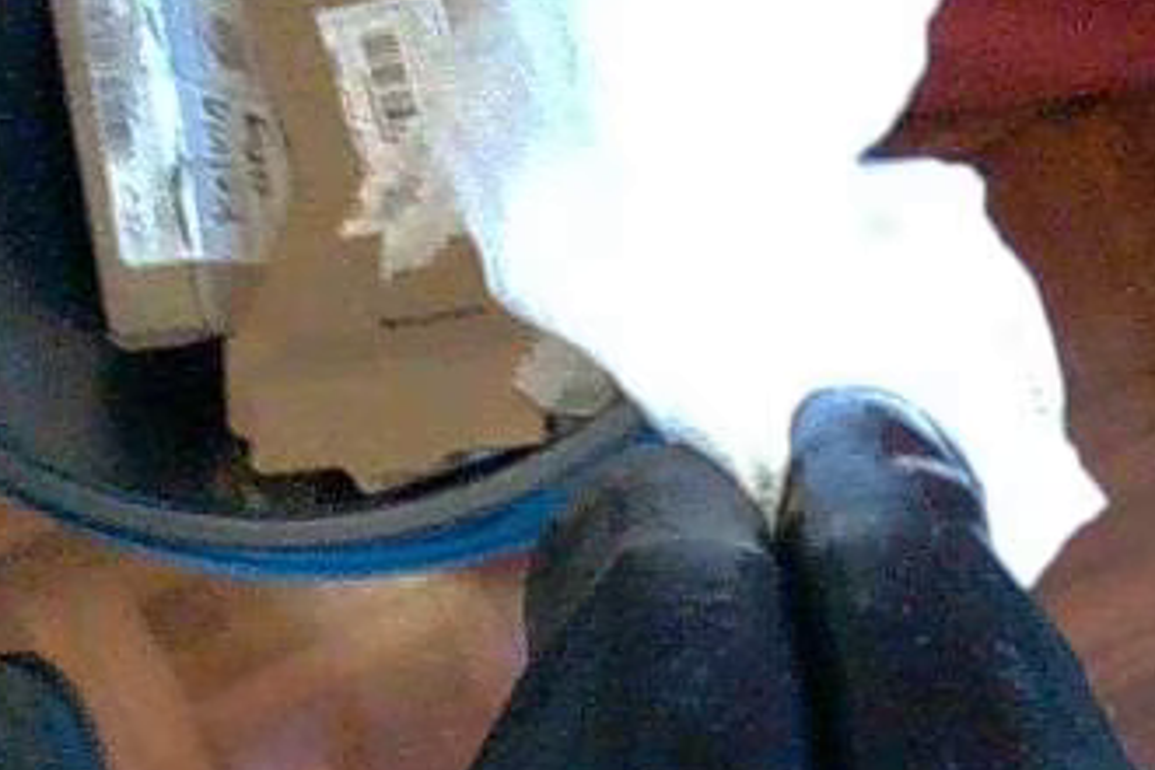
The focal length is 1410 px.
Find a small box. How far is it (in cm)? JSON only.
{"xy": [173, 96], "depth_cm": 46.0}
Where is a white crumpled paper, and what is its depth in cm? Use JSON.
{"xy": [705, 141], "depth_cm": 10.6}
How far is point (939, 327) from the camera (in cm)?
11.3
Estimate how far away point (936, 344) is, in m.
0.112
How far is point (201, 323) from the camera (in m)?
0.457
